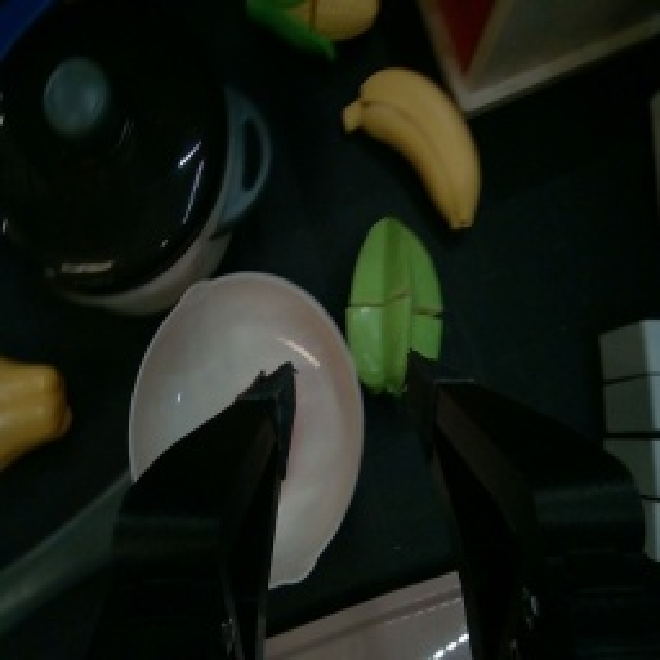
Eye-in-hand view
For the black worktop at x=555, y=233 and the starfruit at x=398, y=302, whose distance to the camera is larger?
It's the black worktop.
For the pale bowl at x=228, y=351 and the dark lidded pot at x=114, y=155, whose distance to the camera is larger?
It's the pale bowl.
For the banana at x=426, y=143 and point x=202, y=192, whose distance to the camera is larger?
It's the banana at x=426, y=143.
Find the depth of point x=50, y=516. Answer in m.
I'd say 0.223 m.
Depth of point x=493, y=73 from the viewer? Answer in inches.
Its depth is about 9.7 in.
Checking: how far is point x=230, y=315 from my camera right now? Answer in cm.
Around 22.3 cm.
